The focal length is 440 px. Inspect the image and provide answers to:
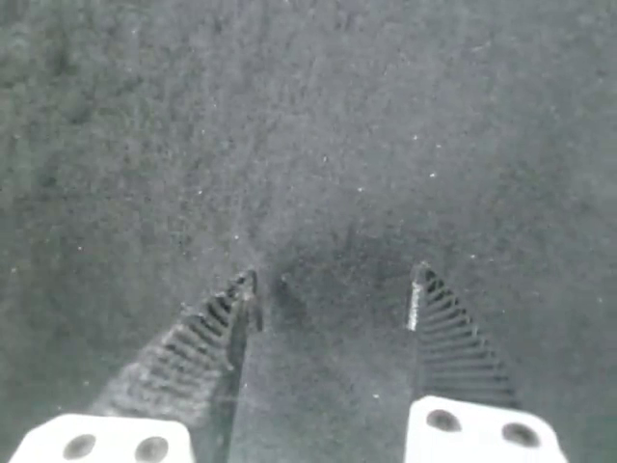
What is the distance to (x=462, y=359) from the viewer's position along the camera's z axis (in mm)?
92

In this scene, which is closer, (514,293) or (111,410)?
(111,410)

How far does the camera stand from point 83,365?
0.13 meters

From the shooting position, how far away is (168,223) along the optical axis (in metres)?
0.13

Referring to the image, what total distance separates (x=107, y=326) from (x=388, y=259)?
8.5cm

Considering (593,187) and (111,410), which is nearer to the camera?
(111,410)

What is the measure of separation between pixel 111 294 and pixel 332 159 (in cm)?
7.6

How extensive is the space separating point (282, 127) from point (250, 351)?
0.216 ft

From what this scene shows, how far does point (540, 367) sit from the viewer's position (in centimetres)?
12.7

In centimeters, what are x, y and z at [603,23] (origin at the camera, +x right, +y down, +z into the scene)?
(8.1, -5.4, 11.7)

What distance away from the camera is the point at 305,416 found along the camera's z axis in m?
0.13

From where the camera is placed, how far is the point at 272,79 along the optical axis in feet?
0.40

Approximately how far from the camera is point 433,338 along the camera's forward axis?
9.8cm

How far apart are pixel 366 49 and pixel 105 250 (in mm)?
93

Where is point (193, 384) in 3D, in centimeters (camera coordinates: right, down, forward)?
(-2.1, 3.1, 8.6)

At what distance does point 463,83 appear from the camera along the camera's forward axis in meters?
0.12

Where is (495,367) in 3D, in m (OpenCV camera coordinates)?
(0.040, 0.029, 0.091)

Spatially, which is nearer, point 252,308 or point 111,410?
point 111,410

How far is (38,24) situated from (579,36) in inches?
5.83

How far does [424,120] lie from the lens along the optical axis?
12.1 cm

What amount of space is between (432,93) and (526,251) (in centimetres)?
5.2
